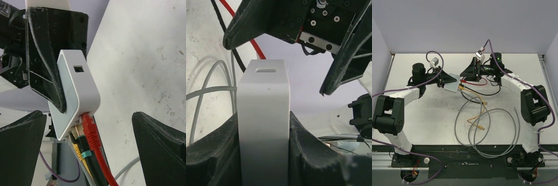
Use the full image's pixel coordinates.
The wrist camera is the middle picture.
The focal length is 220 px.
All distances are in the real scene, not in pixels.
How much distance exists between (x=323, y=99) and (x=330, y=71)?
0.794 metres

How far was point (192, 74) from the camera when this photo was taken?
0.407m

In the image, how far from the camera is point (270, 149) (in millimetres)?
99

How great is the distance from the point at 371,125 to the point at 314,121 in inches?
5.81

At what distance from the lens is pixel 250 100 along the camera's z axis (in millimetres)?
91

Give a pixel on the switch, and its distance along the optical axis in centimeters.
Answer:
(263, 90), 9.0 centimeters

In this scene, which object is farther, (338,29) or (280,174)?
(338,29)

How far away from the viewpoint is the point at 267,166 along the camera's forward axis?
0.103 meters

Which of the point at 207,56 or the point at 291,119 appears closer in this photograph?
the point at 291,119

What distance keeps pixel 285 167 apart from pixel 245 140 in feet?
0.077

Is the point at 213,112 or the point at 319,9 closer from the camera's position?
the point at 319,9

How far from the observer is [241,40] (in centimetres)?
18.2

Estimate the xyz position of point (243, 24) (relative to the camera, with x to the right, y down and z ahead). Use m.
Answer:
(-0.028, -0.055, 0.172)

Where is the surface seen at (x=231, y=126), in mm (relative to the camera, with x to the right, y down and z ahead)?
(-23, 16, 107)

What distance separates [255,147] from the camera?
0.324 feet

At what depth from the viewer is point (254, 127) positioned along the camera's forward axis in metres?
0.095

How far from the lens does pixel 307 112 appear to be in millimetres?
984

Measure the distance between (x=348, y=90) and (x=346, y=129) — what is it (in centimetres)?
40.5
